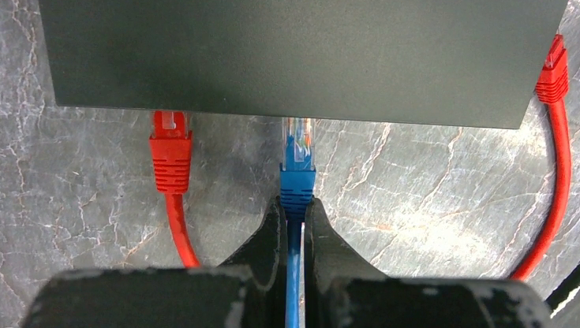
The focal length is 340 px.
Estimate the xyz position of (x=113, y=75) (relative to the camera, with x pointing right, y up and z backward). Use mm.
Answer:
(-49, 25, -96)

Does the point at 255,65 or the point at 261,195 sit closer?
the point at 255,65

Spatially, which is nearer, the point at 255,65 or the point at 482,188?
the point at 255,65

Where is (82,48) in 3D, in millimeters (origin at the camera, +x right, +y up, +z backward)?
(-55, 31, -92)

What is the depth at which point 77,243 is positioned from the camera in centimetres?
14.2

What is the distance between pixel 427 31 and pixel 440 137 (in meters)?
0.063

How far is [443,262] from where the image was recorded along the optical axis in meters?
0.189

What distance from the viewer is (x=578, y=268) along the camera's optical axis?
0.218 meters

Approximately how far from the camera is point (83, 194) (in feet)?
0.440

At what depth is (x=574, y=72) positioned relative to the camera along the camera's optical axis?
153 millimetres

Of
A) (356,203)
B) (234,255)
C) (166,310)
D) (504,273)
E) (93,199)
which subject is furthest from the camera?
(504,273)

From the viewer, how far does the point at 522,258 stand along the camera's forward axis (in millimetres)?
201

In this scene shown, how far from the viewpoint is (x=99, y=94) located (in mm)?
97

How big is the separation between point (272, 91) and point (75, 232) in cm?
10.2

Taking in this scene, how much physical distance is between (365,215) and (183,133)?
0.095 meters

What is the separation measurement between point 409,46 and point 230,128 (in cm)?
7.1

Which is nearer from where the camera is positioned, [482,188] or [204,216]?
[204,216]

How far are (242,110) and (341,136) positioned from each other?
53mm

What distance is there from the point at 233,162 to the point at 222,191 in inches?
0.55

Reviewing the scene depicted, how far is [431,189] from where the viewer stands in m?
0.166

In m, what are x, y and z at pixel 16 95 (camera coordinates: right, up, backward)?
(-0.091, 0.023, -0.116)

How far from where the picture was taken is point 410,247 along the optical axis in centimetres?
17.9

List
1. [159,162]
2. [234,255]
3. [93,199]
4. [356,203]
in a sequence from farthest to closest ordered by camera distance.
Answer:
[356,203], [93,199], [159,162], [234,255]
